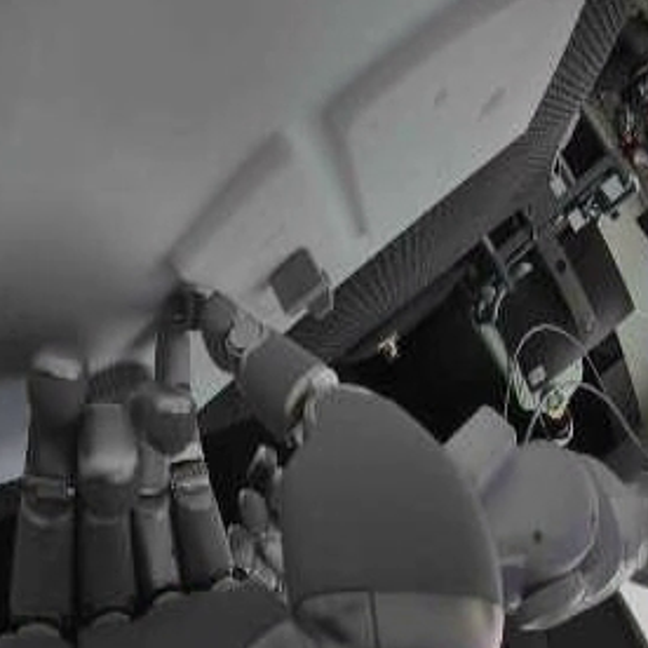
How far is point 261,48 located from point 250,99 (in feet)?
0.04

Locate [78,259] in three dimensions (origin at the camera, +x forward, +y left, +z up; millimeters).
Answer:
(69, 64, 17)

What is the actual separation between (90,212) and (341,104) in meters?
0.07

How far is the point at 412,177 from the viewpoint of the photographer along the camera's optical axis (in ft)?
0.54

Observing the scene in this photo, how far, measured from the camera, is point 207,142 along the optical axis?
0.07 metres

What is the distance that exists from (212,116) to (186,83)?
11 mm

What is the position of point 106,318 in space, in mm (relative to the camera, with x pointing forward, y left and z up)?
(95, 76, 5)

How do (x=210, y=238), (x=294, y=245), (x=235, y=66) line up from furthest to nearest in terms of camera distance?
(x=294, y=245)
(x=210, y=238)
(x=235, y=66)

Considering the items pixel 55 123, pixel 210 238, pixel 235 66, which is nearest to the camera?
pixel 55 123

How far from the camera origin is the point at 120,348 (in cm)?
11.5

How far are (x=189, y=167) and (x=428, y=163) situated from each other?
5.01 inches

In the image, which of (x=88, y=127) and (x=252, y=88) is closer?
(x=88, y=127)

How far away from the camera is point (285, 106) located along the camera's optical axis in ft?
0.27

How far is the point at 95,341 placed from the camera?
0.10 m

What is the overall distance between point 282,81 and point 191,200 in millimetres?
37

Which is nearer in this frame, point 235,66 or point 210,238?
point 235,66

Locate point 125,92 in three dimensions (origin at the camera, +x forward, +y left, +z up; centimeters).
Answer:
(5.0, 3.6, 3.9)

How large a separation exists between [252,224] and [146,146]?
0.04 meters

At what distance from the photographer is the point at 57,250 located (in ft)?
0.20

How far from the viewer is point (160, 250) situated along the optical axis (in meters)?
0.09

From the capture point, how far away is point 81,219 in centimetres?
6.2

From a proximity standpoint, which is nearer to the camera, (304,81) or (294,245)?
(304,81)

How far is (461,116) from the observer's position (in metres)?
0.14
